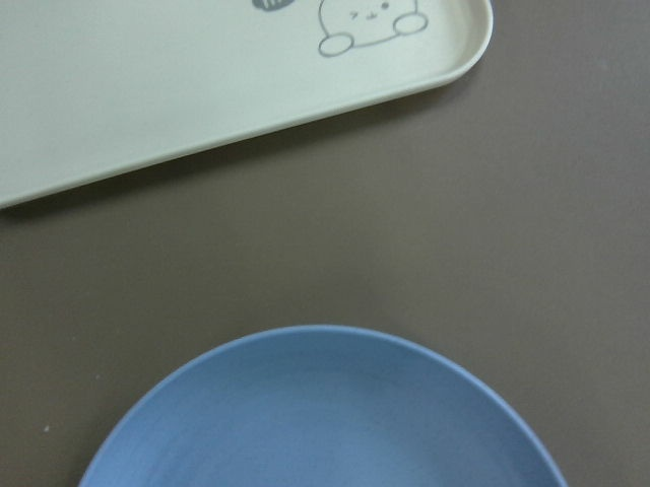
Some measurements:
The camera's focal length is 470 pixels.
[INFO] the surface at [465, 419] depth (from camera): 8.4 inches
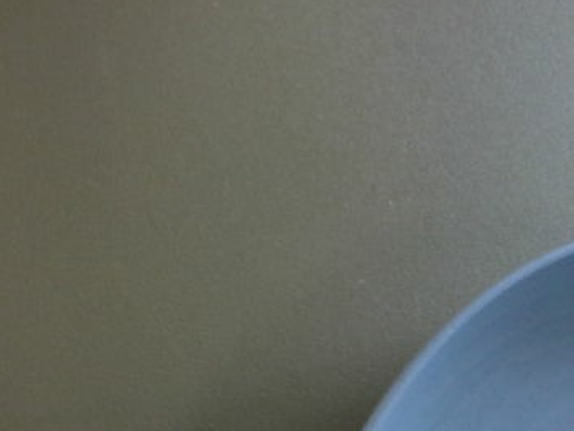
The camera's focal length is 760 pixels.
[INFO] the surface at [23, 413] depth (from camera): 6.1 inches
